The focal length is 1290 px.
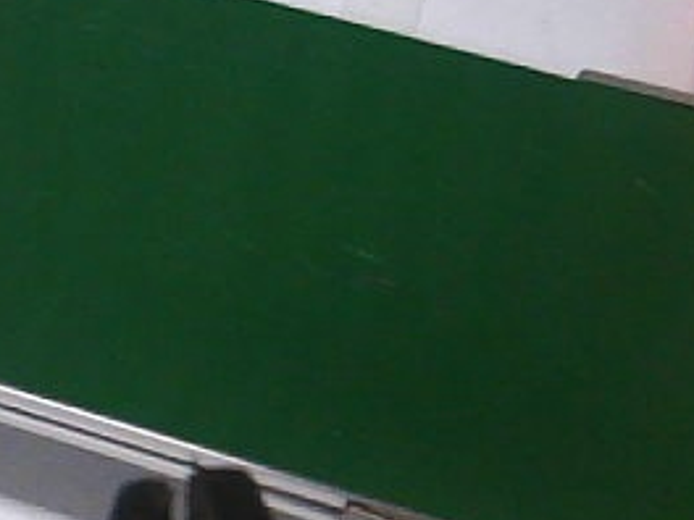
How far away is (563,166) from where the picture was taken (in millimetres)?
372

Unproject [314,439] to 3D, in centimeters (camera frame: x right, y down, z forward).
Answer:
(-0.8, 4.3, 31.4)

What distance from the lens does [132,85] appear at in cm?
36.7

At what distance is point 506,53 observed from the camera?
484mm

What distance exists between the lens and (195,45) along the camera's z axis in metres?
0.378

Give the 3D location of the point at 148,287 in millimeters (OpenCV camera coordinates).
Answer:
(-51, 7, 331)

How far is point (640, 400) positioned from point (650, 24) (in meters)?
0.214

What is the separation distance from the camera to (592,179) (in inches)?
14.59

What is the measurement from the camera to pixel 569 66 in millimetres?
485

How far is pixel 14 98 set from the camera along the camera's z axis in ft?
1.176

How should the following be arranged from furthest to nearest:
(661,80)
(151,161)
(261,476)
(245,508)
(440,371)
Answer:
(661,80)
(151,161)
(440,371)
(261,476)
(245,508)

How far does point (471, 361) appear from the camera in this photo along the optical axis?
0.333 m

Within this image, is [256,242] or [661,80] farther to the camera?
[661,80]

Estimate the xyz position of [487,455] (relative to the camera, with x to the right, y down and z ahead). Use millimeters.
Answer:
(33, 47, 319)

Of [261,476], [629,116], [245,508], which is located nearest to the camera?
[245,508]

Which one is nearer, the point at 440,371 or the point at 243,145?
the point at 440,371

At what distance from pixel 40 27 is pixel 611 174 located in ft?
0.553

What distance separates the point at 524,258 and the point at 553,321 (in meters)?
0.020

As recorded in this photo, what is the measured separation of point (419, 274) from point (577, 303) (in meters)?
0.041

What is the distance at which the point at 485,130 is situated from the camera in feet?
1.232

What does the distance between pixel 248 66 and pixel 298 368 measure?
100 mm

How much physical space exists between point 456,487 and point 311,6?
0.758ft

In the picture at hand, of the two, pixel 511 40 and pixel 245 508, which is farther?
pixel 511 40
